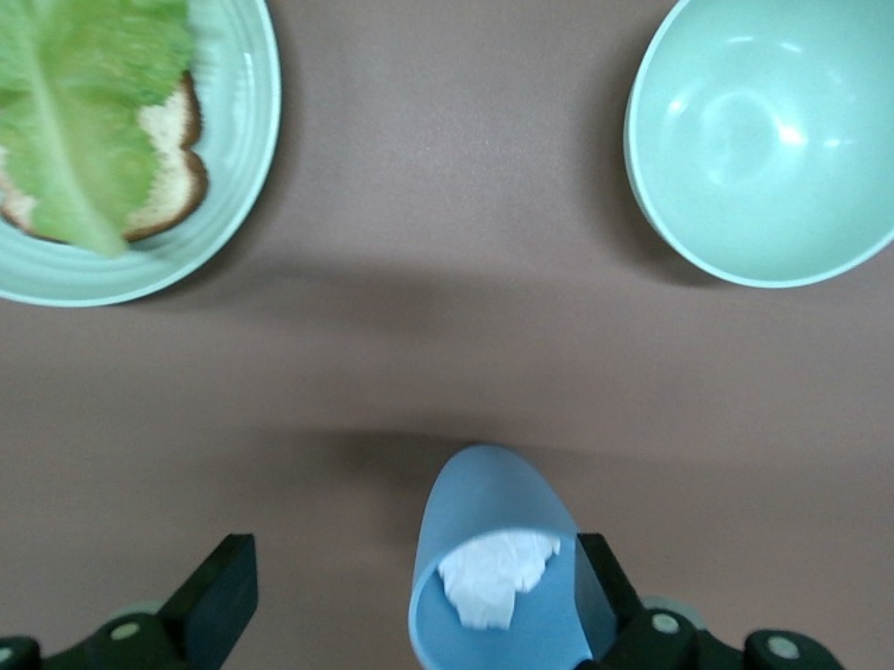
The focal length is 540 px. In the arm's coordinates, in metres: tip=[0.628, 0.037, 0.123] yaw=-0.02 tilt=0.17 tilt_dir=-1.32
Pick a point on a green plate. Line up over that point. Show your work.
Green plate: pixel (238, 56)
Going straight down, the gripper lands at: (420, 397)
Gap right in the image ≈ -0.077 m
Gap up in the image ≈ 0.166 m
Image right, in the arm's axes = (cos(yaw), sin(yaw)) = (cos(-0.02), sin(-0.02)) = (1.000, -0.020)
Image up, in the arm's axes = (-sin(yaw), cos(yaw)) = (0.020, 1.000)
Move = gap right × image right + gap up × image up = -0.077 × (1.000, -0.020) + 0.166 × (0.020, 1.000) = (-0.074, 0.168) m
Goal = tip + move = (0.628, 0.037) + (-0.074, 0.168) = (0.554, 0.205) m
Distance to move = √((-0.074)² + 0.168²) = 0.184 m
Lined up before moving (within 0.02 m)? 0.184 ≥ 0.02, so no
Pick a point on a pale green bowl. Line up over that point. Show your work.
Pale green bowl: pixel (759, 133)
Going straight down, the gripper lands at: (420, 397)
Gap right in the image ≈ 0.166 m
Gap up in the image ≈ 0.131 m
Image right, in the arm's axes = (cos(yaw), sin(yaw)) = (cos(-0.02), sin(-0.02)) = (1.000, -0.020)
Image up, in the arm's axes = (-sin(yaw), cos(yaw)) = (0.020, 1.000)
Move = gap right × image right + gap up × image up = 0.166 × (1.000, -0.020) + 0.131 × (0.020, 1.000) = (0.169, 0.128) m
Goal = tip + move = (0.628, 0.037) + (0.169, 0.128) = (0.797, 0.165) m
Distance to move = √(0.169² + 0.128²) = 0.212 m
Lined up before moving (within 0.02 m)? 0.212 ≥ 0.02, so no
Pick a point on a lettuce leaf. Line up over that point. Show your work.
Lettuce leaf: pixel (81, 62)
Going straight down, the gripper lands at: (420, 397)
Gap right in the image ≈ -0.133 m
Gap up in the image ≈ 0.159 m
Image right, in the arm's axes = (cos(yaw), sin(yaw)) = (cos(-0.02), sin(-0.02)) = (1.000, -0.020)
Image up, in the arm's axes = (-sin(yaw), cos(yaw)) = (0.020, 1.000)
Move = gap right × image right + gap up × image up = -0.133 × (1.000, -0.020) + 0.159 × (0.020, 1.000) = (-0.130, 0.162) m
Goal = tip + move = (0.628, 0.037) + (-0.130, 0.162) = (0.498, 0.199) m
Distance to move = √((-0.130)² + 0.162²) = 0.208 m
Lined up before moving (within 0.02 m)? 0.208 ≥ 0.02, so no
